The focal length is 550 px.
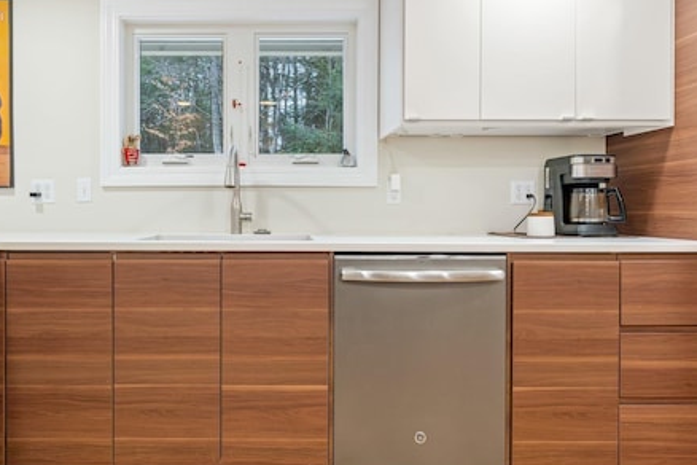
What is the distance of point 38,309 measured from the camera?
1.89 m

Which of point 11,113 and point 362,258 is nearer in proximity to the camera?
point 362,258

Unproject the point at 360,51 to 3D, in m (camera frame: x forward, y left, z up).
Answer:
(2.57, -0.05, 0.85)

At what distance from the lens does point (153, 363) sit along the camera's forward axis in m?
1.93

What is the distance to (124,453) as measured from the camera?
1.94m

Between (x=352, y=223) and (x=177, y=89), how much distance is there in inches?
42.8

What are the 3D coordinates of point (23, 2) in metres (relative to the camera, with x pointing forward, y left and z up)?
(2.43, 1.52, 1.07)

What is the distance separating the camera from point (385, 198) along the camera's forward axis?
2610 millimetres

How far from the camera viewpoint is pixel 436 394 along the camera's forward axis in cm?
199

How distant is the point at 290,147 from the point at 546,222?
1216 mm

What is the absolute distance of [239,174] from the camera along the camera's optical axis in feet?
8.26

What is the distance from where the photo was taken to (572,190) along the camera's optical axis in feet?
7.89

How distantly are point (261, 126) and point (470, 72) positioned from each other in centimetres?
103

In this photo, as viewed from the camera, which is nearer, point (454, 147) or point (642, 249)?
point (642, 249)

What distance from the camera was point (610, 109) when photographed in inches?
87.8

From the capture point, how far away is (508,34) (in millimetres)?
2188

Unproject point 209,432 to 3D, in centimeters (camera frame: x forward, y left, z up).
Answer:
(195, 50, -71)

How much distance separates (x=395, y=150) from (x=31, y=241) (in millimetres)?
1585

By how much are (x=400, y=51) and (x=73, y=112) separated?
153 cm

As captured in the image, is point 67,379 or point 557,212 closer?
point 67,379

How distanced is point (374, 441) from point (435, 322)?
0.47 m
